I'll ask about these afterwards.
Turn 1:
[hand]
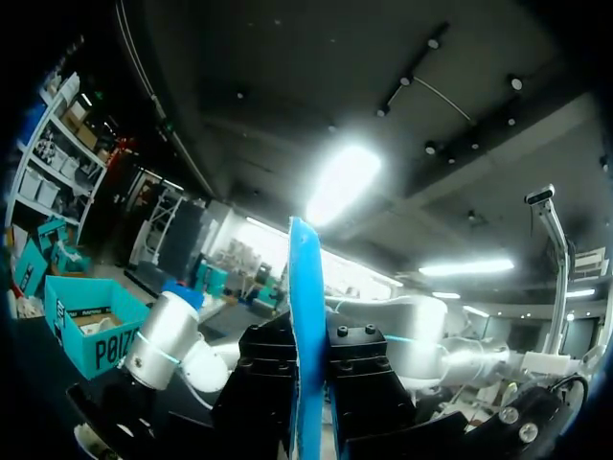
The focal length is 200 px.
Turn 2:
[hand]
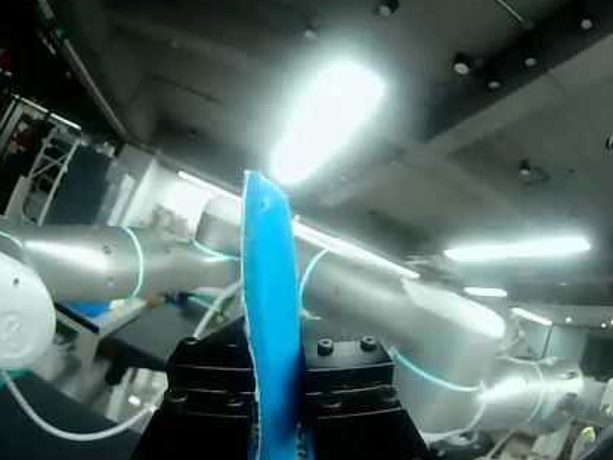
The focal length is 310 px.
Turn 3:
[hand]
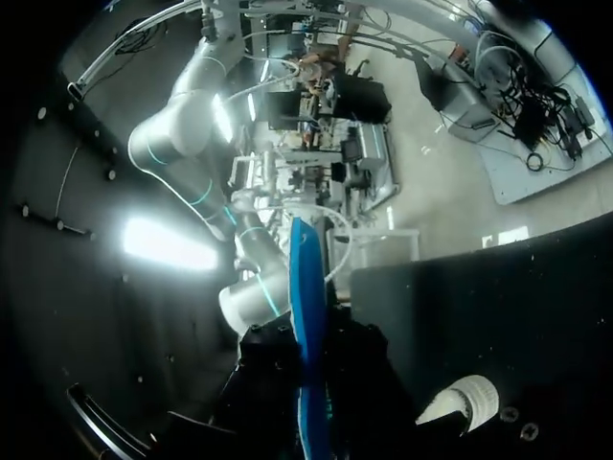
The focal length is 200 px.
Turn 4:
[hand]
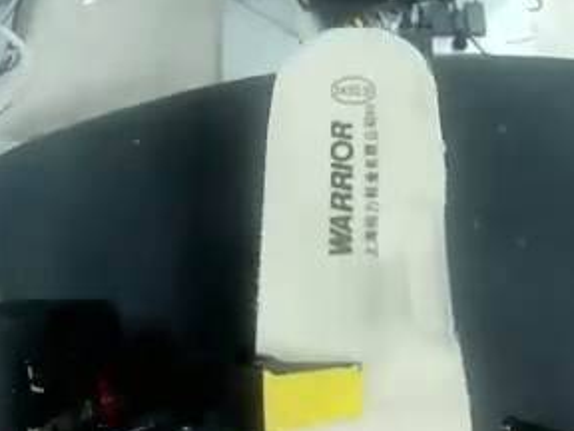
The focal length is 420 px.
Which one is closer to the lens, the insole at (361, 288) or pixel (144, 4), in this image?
the insole at (361, 288)
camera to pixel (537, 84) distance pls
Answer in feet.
0.9 ft
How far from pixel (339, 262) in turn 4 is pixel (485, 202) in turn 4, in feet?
0.6 ft
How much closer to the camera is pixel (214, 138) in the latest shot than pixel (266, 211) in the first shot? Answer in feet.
19.5 ft
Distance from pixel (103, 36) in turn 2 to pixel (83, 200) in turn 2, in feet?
8.9 ft
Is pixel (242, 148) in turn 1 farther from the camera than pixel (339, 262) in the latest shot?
yes
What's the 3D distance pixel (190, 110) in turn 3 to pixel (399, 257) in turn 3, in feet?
5.7 ft
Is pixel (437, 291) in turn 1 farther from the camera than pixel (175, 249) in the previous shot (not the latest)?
yes
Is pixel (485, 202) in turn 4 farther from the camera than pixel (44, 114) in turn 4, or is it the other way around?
pixel (44, 114) in turn 4
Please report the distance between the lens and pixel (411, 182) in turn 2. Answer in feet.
13.8 ft
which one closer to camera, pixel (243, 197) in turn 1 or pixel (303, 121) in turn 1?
pixel (303, 121) in turn 1
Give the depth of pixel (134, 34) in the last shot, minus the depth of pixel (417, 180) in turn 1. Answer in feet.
-4.9 ft
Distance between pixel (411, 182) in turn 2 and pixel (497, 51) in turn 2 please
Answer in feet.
8.2 ft
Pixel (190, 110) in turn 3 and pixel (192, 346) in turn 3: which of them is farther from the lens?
pixel (192, 346) in turn 3
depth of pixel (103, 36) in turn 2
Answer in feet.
8.7 ft
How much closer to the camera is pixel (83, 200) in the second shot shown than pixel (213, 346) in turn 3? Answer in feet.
9.6 ft
